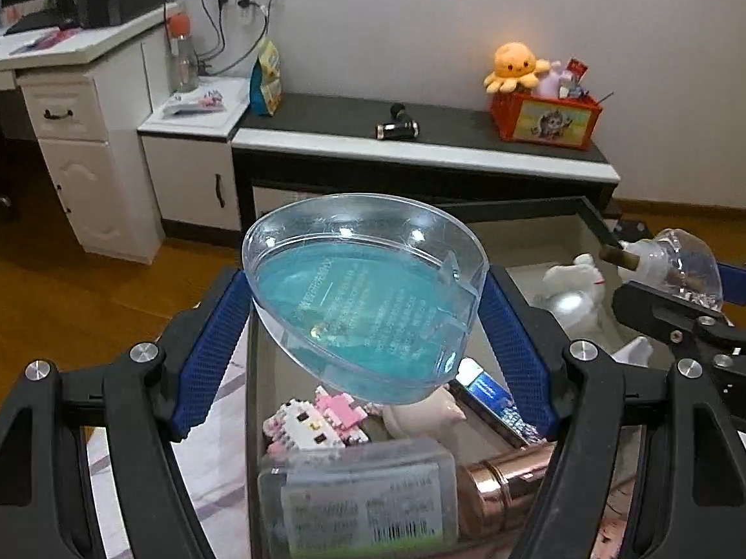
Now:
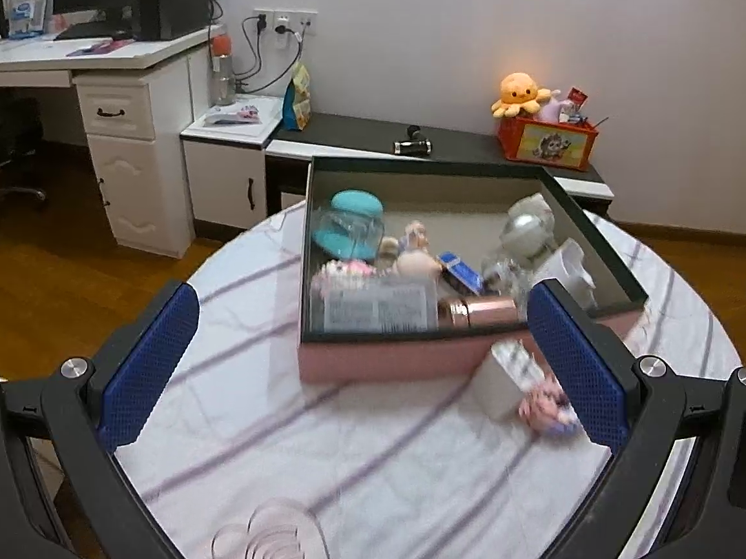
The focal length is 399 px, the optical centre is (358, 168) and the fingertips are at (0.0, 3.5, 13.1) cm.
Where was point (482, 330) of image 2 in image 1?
[522, 513]
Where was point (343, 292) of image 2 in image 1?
[311, 492]
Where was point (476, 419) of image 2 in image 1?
out of view
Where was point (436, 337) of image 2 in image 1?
[455, 549]
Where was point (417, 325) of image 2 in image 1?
[427, 524]
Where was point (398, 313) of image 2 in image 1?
[398, 510]
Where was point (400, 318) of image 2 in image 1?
[402, 516]
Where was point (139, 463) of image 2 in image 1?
out of view
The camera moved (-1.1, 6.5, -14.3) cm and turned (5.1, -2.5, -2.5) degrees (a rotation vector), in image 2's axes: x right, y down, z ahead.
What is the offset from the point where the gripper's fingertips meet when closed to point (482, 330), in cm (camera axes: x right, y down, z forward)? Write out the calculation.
In image 1: (522, 513)
Lens distortion: too large to triangulate
Estimated depth ≈ 23.1 cm
Right of the camera ≈ 7.9 cm
Down from the camera ≈ 10.3 cm
From the fingertips = (right, down, depth) − fingertips = (7.9, 10.3, 23.1) − (0.0, 3.5, 13.1) = (7.9, 6.8, 10.0) cm
Between the fingers? no
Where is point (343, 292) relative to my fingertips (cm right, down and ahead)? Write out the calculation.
In image 1: (311, 492)
Lens distortion: too large to triangulate
Estimated depth ≈ 25.9 cm
Right of the camera ≈ -1.0 cm
Down from the camera ≈ 8.3 cm
From the fingertips = (right, down, depth) − fingertips = (-1.0, 8.3, 25.9) − (0.0, 3.5, 13.1) = (-1.0, 4.8, 12.8) cm
Between the fingers? no
